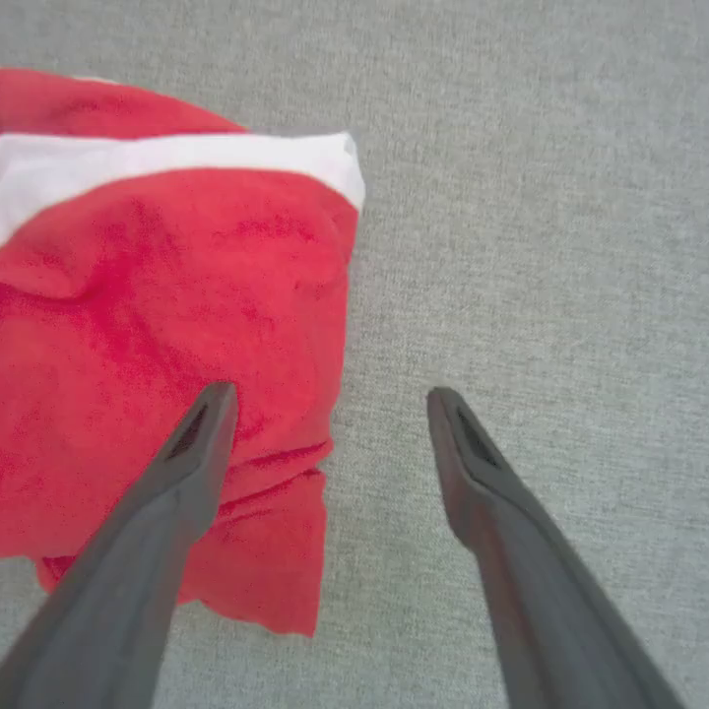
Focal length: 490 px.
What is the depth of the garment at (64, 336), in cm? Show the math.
Actual size ≈ 14.7 cm
Edges: (27, 555), (108, 83)
Size in pixels = √((108 - 27)² + (555 - 83)²) = 479 px
Depth = focal length × actual size / size in pixels = 490 × 14.7 / 479 = 15.0 cm
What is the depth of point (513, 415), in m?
0.153
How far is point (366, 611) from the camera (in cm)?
14.8
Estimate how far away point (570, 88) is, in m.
0.169
